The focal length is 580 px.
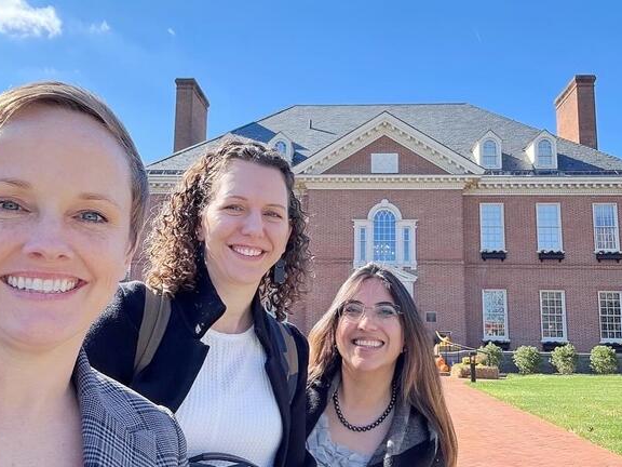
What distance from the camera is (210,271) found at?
85.2 inches

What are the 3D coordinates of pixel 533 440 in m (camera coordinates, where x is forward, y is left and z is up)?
(8.00, -3.10, -2.87)

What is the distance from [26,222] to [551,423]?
31.8 feet

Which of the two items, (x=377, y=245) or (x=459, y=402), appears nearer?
(x=459, y=402)

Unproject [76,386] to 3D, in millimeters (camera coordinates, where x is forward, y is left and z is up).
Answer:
(1241, 492, -320)

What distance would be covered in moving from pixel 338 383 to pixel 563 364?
19.8m

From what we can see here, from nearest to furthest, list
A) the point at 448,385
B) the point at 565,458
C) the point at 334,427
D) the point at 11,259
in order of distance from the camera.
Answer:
the point at 11,259
the point at 334,427
the point at 565,458
the point at 448,385

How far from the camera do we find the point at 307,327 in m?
24.1

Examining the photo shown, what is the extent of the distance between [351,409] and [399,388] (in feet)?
0.89

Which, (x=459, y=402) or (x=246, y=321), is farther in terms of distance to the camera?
(x=459, y=402)

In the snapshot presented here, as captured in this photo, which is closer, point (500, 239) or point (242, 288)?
point (242, 288)

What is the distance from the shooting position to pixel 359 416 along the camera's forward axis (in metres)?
3.00

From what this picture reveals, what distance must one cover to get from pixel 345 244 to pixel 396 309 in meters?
21.4

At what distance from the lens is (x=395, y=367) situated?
3.14m

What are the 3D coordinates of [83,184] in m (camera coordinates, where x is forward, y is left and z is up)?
(1.09, 0.42, 0.09)

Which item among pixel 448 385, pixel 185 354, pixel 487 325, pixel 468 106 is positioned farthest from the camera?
pixel 468 106

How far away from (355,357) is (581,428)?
6942mm

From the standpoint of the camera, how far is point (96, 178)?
1.11 meters

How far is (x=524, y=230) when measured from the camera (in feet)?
81.0

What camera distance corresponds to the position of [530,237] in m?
24.6

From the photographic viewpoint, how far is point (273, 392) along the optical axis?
2.03 metres

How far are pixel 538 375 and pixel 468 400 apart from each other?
350 inches

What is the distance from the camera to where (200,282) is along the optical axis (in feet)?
7.06
